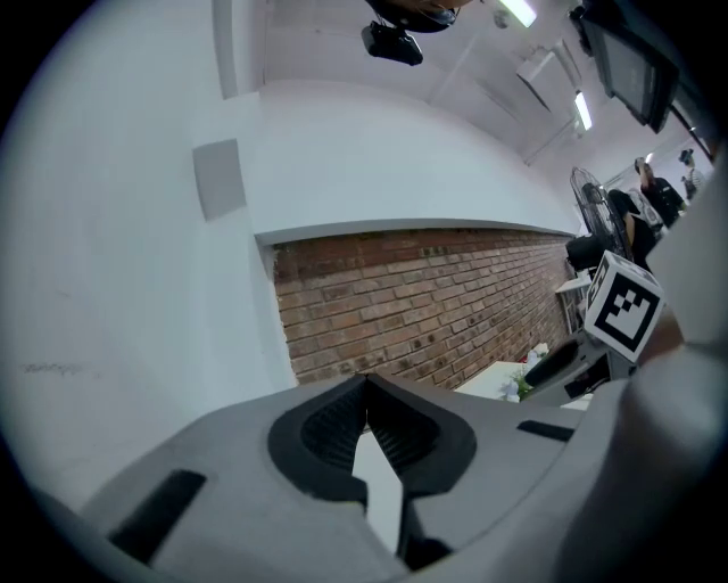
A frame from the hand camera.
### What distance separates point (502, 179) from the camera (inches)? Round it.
48 inches.

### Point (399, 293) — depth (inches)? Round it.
30 inches.

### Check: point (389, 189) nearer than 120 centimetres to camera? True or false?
True.

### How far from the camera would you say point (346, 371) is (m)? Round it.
0.62 metres.

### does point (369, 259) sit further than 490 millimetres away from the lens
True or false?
True.

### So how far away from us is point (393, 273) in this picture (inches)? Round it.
31 inches.

